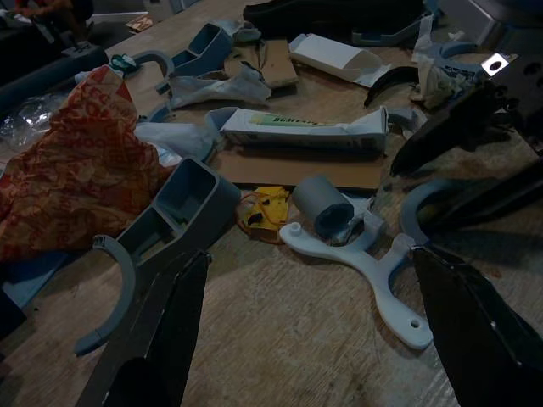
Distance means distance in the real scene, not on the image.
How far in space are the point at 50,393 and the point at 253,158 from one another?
200 mm

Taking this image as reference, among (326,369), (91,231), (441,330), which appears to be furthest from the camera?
(91,231)

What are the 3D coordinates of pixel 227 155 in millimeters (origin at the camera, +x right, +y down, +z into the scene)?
(-41, -40, 298)

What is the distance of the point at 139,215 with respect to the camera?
9.38 inches

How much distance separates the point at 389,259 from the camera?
0.668ft

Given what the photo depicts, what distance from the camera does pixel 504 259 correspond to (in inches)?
7.66

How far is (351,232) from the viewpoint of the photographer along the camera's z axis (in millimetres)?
222

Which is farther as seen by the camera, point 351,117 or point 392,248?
point 351,117

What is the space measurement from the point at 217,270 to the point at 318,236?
0.225 ft

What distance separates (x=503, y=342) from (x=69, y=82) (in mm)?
547

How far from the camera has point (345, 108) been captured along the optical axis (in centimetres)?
31.9

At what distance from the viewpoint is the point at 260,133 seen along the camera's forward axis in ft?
0.889

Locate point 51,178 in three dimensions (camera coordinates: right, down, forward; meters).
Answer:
(-0.155, -0.017, 0.241)

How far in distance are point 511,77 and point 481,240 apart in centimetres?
9.0

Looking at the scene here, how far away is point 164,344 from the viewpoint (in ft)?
0.234

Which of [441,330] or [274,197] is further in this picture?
[274,197]

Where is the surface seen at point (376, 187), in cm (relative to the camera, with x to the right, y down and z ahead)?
(6.7, -1.0, 23.4)

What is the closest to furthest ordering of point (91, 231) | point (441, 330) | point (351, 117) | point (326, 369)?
point (441, 330)
point (326, 369)
point (91, 231)
point (351, 117)

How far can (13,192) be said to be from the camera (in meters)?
0.259

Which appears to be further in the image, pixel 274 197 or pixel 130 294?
pixel 274 197

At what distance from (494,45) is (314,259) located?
0.141 metres

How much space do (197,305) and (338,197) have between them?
0.140 m

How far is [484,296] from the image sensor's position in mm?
77
